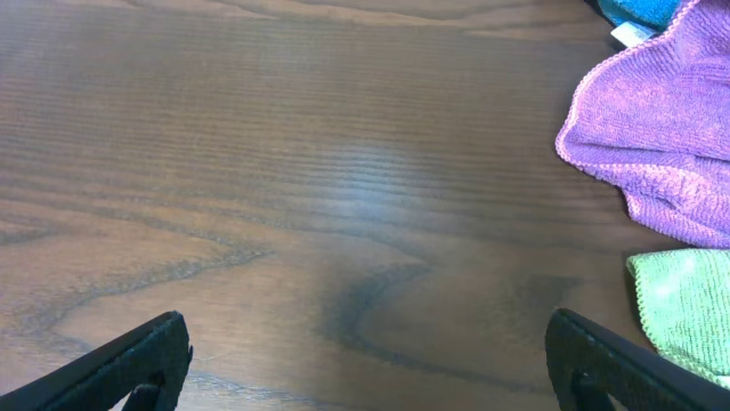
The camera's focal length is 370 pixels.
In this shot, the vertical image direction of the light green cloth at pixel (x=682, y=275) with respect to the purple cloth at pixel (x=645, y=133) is down.
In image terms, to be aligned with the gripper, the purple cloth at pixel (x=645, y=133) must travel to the left.
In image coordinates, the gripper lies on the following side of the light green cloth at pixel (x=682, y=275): left.
